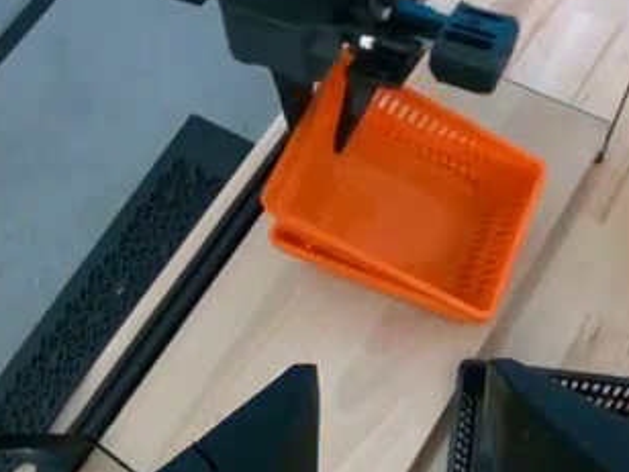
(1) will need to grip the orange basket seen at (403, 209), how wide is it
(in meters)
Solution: roughly 0.164 m
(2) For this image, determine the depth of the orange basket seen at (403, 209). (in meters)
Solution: roughly 0.492 m
